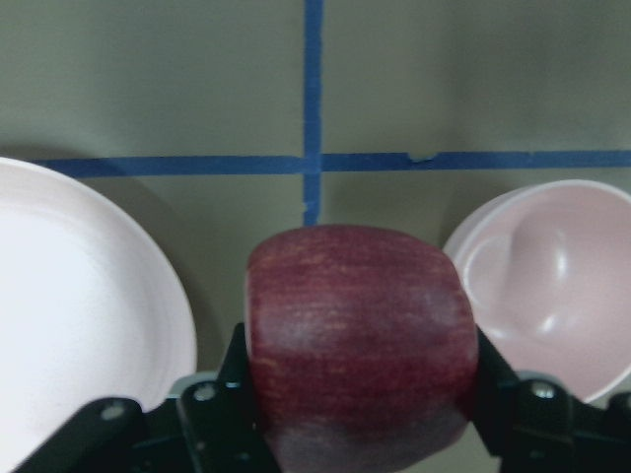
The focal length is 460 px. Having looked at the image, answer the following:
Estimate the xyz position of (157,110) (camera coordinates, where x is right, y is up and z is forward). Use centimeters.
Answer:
(-8.6, 6.4, 23.7)

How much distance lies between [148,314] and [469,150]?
0.200 meters

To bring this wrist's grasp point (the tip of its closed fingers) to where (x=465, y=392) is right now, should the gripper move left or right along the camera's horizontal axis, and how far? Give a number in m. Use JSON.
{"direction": "right", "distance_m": 0.027}

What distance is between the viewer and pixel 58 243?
240mm

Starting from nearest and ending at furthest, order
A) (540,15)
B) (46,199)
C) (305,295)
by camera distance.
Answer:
(305,295), (46,199), (540,15)

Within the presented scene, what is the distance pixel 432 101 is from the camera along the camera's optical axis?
9.90 inches

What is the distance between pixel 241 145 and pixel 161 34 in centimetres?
6.6

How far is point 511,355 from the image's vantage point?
280mm

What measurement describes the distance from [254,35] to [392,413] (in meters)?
0.196

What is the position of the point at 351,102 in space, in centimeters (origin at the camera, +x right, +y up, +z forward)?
(1.5, 7.1, 24.7)

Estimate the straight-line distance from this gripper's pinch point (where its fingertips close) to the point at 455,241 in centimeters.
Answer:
12.1

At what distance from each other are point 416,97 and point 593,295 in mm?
153

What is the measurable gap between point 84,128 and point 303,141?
11.2cm

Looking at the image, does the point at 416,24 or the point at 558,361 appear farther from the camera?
the point at 558,361

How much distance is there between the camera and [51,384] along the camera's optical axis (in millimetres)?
258

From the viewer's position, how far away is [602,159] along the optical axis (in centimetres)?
27.0

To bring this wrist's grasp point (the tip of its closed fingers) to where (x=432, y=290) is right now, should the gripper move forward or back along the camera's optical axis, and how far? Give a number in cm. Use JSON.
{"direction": "back", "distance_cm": 3.2}

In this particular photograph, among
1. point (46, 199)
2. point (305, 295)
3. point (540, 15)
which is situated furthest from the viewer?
point (540, 15)

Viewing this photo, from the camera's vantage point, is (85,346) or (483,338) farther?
(85,346)

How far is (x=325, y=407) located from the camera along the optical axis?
113mm

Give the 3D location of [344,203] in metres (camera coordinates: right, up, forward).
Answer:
(0.012, 0.018, 0.258)

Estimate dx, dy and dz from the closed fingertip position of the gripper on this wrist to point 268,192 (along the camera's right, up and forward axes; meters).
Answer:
(-0.041, 0.062, 0.093)

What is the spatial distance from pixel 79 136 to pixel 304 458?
199 millimetres

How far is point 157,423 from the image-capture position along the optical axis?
0.103 m

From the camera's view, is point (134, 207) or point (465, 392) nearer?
point (465, 392)

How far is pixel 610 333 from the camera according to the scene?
260 millimetres

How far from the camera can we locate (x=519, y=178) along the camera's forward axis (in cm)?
26.7
